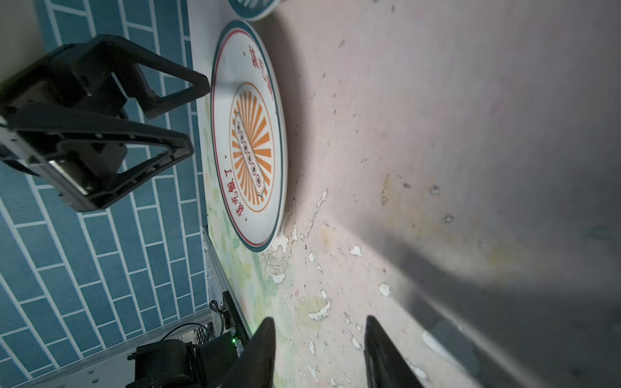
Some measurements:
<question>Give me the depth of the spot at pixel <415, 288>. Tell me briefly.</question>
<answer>Approximately 9 cm.</answer>
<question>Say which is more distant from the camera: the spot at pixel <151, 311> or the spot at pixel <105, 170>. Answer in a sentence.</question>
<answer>The farther one is the spot at pixel <151, 311>.</answer>
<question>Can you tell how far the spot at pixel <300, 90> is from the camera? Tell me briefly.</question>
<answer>14 cm.</answer>
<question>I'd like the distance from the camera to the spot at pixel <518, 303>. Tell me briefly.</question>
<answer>Somewhere near 7 cm.</answer>
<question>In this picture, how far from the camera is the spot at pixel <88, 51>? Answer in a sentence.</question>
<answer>It's roughly 16 cm from the lens.</answer>
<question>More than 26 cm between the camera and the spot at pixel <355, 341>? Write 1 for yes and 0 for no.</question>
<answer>0</answer>
